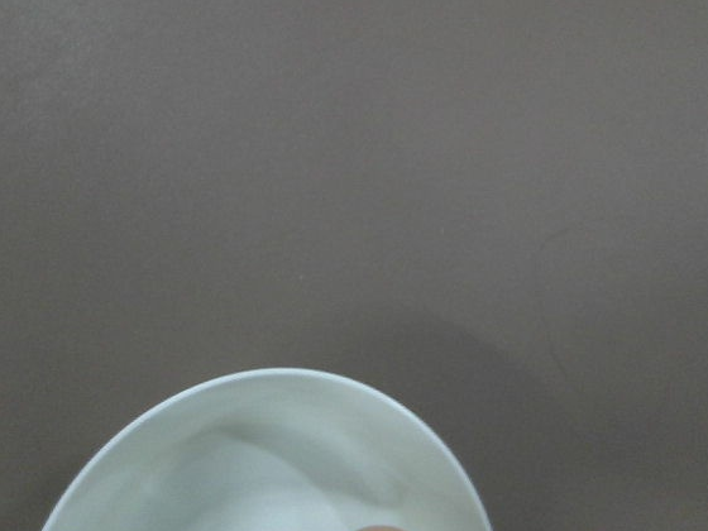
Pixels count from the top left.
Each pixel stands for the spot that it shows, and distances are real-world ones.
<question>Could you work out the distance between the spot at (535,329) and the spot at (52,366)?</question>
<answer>16.8 cm.</answer>
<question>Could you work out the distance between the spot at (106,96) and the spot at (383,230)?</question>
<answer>11.1 cm.</answer>
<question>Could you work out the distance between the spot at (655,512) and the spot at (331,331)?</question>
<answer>13.5 cm.</answer>
